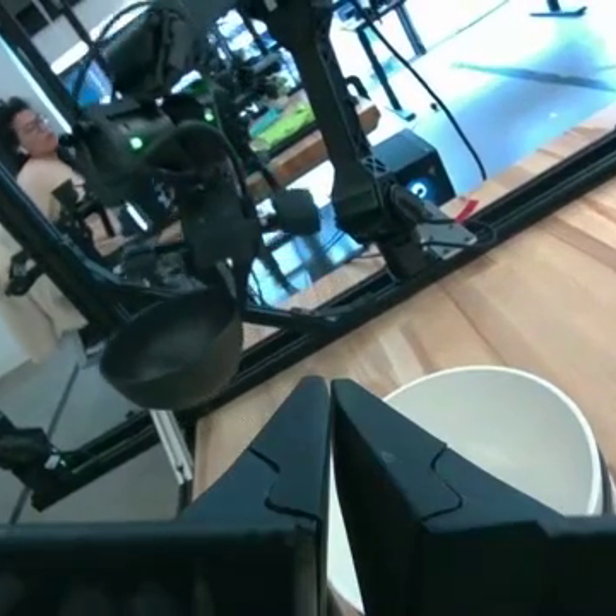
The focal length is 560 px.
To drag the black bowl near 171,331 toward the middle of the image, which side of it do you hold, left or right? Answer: right
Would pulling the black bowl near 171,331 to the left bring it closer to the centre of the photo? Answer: no
